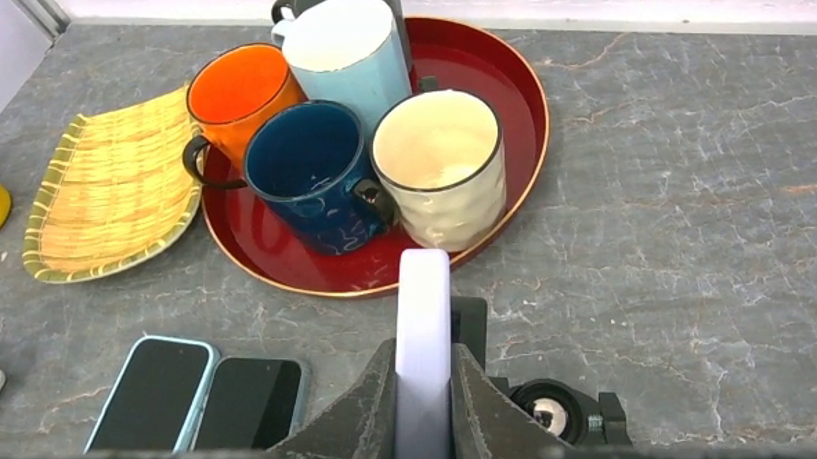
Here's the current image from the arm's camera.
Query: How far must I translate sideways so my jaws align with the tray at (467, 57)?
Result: Right by 1.5 inches
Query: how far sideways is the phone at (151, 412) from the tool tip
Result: Left by 7.9 inches
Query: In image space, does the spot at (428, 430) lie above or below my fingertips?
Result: Below
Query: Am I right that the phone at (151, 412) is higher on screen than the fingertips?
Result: No
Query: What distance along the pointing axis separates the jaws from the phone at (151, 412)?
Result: 3.9 inches
